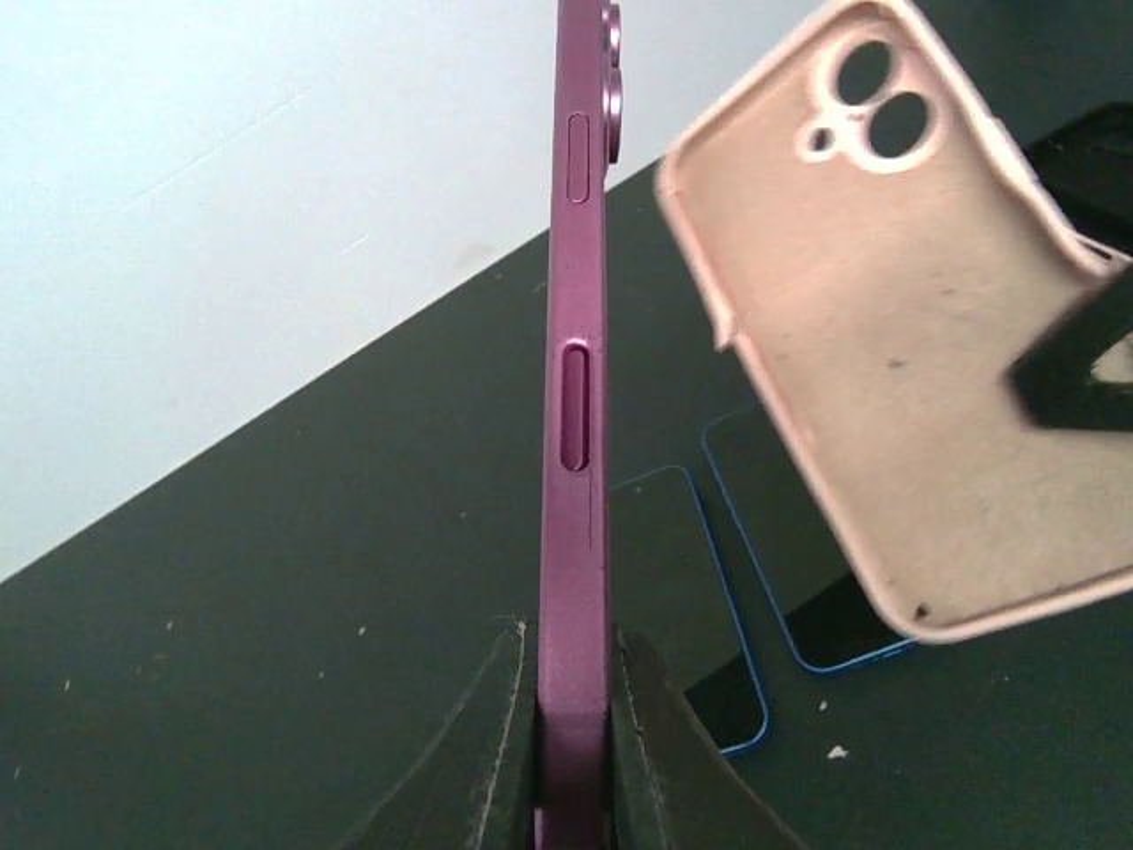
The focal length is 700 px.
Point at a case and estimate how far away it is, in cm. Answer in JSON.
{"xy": [878, 287], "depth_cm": 18.1}
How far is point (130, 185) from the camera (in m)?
0.479
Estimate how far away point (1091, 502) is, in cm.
15.4
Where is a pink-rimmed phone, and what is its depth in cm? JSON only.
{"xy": [572, 815], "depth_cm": 7.1}
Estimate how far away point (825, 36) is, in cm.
18.2
